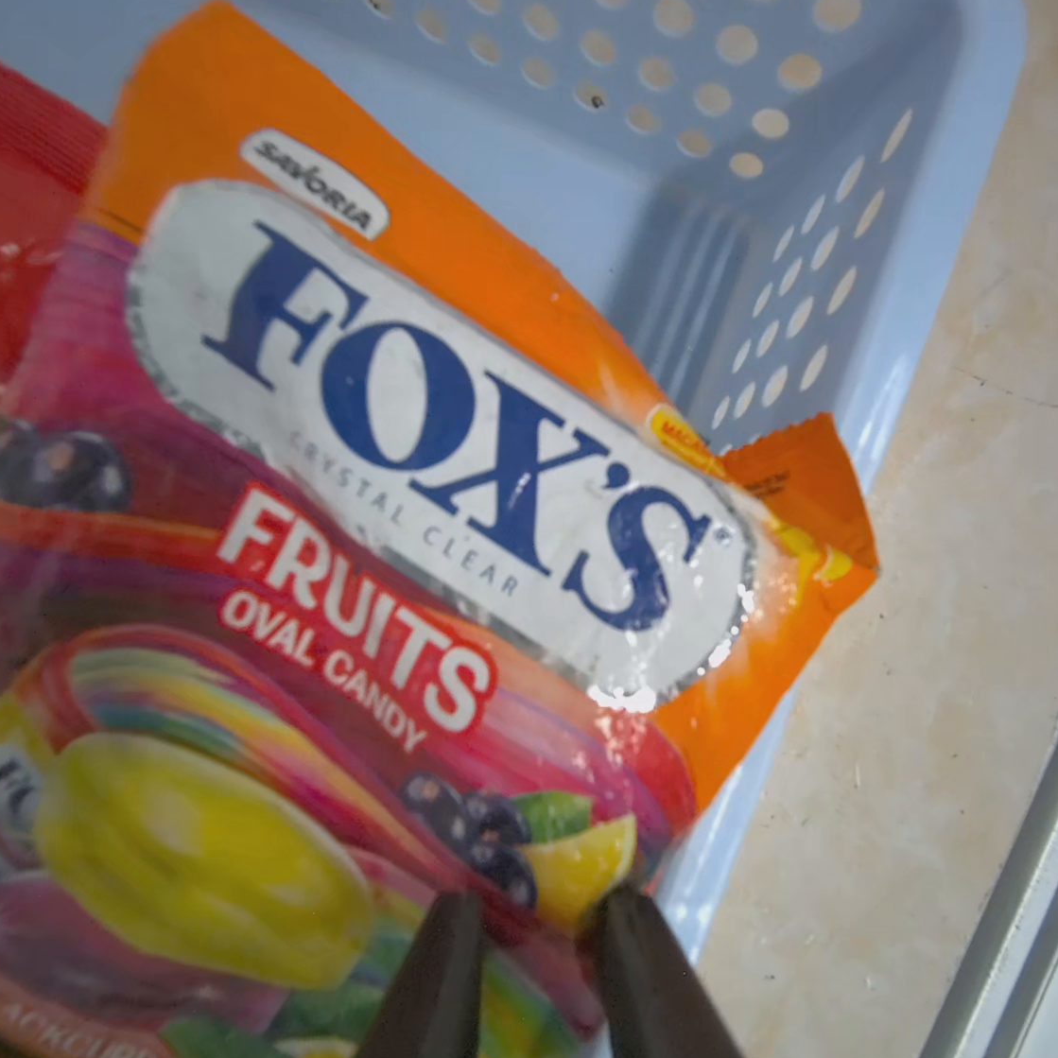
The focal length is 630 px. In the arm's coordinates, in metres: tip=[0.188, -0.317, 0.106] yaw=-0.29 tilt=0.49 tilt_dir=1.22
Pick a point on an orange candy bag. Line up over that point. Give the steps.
Orange candy bag: at (366, 621)
Going straight down, the gripper lands at: (524, 910)
Offset right in the picture ≈ -0.021 m
Offset up in the picture ≈ 0.042 m
Picture right, in the arm's axes = (cos(yaw), sin(yaw)) = (cos(-0.29), sin(-0.29)) = (0.958, -0.286)
Picture up, in the arm's axes = (-sin(yaw), cos(yaw)) = (0.286, 0.958)
Move = offset right × picture right + offset up × picture up = -0.021 × (0.958, -0.286) + 0.042 × (0.286, 0.958) = (-0.008, 0.046) m
Target = tip + move = (0.188, -0.317) + (-0.008, 0.046) = (0.180, -0.271) m
Distance to move = √((-0.008)² + 0.046²) = 0.047 m
Lined up before moving (within 0.02 m)? 0.047 ≥ 0.02, so no
